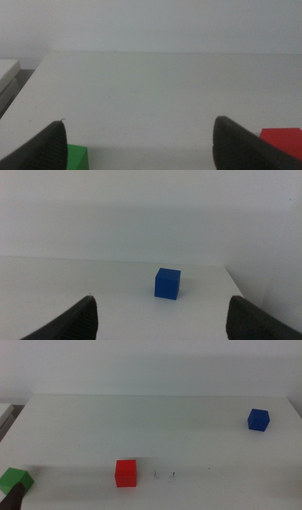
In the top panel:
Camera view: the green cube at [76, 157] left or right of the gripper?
left

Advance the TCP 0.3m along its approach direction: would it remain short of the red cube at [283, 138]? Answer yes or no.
no

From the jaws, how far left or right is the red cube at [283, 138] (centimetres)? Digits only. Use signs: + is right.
+17.9

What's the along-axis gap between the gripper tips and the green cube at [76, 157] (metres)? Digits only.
0.115

